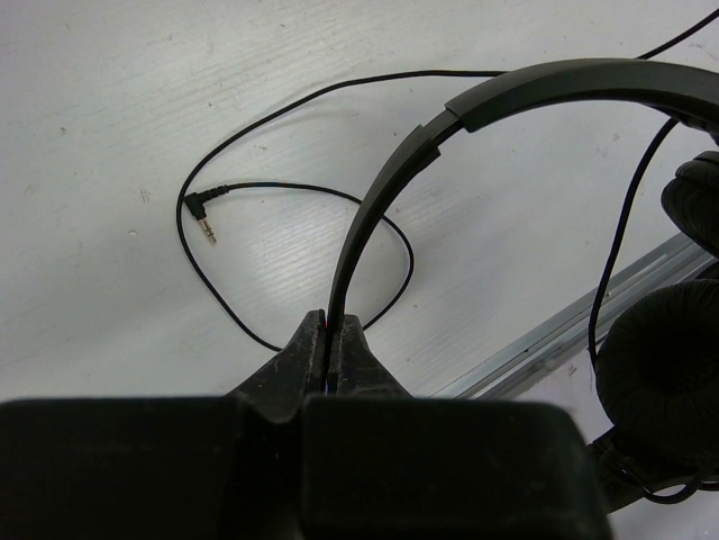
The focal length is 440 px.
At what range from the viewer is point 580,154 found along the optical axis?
32.3 cm

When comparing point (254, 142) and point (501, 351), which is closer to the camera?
point (254, 142)

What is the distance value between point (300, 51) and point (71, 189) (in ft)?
0.449

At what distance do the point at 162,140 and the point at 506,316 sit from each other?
0.256 metres

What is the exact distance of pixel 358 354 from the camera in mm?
105

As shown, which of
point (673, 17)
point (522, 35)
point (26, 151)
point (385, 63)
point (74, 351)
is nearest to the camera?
point (26, 151)

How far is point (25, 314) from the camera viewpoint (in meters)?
0.215

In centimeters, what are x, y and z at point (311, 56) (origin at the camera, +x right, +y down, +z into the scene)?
(-2.2, -11.9, 24.0)

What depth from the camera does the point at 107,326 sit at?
23.0 cm

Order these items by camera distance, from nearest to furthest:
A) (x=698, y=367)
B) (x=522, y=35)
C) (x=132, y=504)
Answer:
1. (x=132, y=504)
2. (x=698, y=367)
3. (x=522, y=35)

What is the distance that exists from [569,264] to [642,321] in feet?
0.624

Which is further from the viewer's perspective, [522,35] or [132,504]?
[522,35]

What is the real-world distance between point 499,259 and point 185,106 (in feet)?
0.733

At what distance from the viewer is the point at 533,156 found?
0.307 m

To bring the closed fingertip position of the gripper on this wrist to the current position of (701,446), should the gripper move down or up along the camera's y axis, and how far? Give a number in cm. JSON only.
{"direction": "down", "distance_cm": 4.0}

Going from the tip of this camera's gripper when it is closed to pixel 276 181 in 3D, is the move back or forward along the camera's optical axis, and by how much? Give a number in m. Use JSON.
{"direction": "forward", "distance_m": 0.098}

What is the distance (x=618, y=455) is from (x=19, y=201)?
0.279m

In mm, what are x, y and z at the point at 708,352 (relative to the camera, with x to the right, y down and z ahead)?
(123, 27, 150)

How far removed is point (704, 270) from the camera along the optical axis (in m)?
0.403

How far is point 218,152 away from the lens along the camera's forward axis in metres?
0.233

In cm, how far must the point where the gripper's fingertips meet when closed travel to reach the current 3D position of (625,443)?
11.7

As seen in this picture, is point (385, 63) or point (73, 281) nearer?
point (73, 281)

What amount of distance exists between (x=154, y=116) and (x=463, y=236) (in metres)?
0.199

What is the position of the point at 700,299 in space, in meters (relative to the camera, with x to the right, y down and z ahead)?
(0.123, 0.009, 0.153)

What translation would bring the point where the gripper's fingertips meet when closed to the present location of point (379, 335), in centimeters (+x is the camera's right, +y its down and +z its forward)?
(2.4, 2.4, 14.2)

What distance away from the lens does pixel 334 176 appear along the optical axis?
259 mm

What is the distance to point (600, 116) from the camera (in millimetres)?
322
